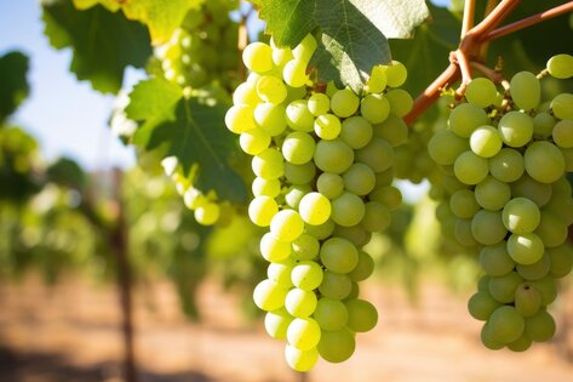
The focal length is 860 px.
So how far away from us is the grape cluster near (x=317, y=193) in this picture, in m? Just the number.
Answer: 0.406
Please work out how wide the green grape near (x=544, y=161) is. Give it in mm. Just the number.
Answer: 17
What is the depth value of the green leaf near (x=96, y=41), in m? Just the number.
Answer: 0.608
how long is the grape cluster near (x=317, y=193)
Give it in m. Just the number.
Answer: 0.154
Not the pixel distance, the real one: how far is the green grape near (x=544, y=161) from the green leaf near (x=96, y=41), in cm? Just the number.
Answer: 35.3
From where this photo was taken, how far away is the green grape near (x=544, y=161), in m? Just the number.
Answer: 0.386
